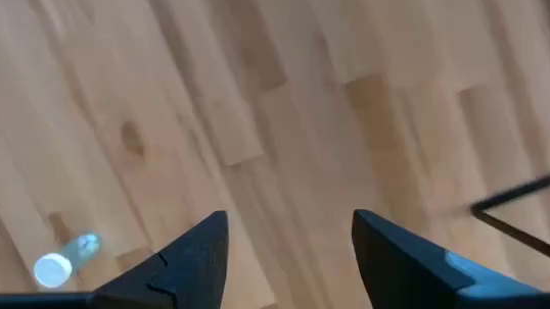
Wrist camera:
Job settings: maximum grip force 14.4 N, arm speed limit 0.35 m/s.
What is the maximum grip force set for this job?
14.4 N
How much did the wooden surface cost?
Can't tell from the photo
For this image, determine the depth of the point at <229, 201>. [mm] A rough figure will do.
The z-distance from the camera to the point at <229, 201> is 312mm.
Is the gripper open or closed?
Open
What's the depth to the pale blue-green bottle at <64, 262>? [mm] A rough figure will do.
The camera's distance to the pale blue-green bottle at <64, 262> comes out to 260mm.
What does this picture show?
A wrist-camera view looks down at a light wooden surface, with two dark gripper fingers at the bottom edge, a small pale blue-green item with a white end at the lower left, and a thin black bent object at the right.
